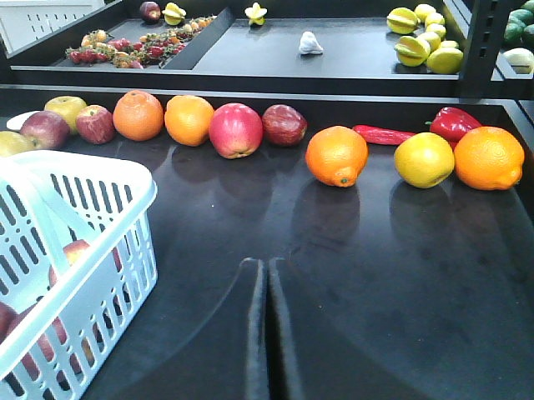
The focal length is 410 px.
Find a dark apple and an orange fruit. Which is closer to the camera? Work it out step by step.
Dark apple: pixel (284, 124), depth ≈ 70.8 cm
Orange fruit: pixel (336, 152), depth ≈ 59.6 cm
Comparison: 59.6 < 70.8
Answer: orange fruit
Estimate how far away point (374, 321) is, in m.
0.45
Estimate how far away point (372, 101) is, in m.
0.74
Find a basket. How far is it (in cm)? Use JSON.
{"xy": [58, 347], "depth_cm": 34.0}
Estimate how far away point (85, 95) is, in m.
0.85
